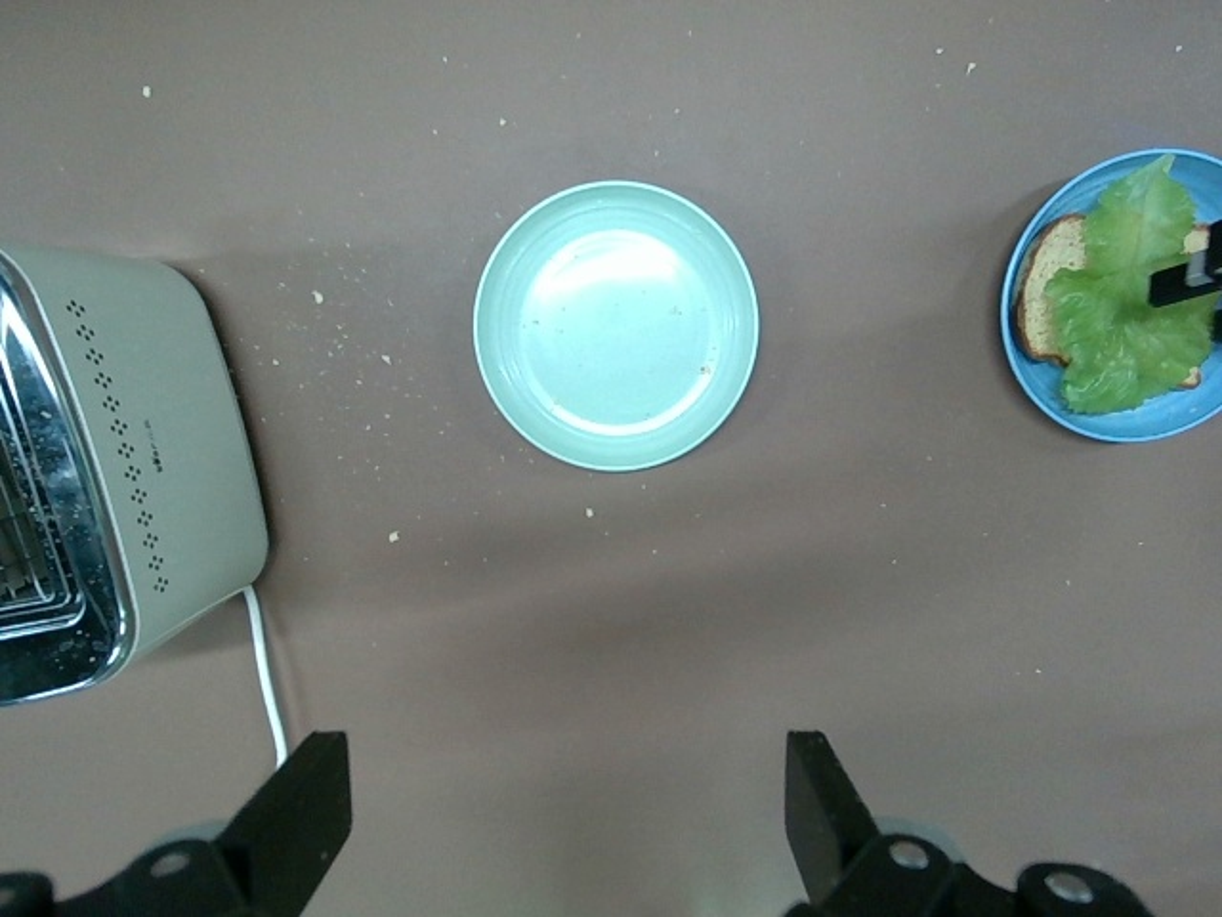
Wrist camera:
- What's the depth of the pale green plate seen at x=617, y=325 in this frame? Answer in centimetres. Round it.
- The camera is 53 cm from the pale green plate seen at x=617, y=325.
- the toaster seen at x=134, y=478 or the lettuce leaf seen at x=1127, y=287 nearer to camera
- Looks like the toaster.
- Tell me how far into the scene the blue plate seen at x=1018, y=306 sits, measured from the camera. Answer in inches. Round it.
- Depth: 20 in.
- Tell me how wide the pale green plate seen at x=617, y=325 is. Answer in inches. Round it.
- 8 in
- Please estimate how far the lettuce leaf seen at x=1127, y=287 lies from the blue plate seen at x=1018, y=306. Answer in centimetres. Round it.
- It's about 7 cm.
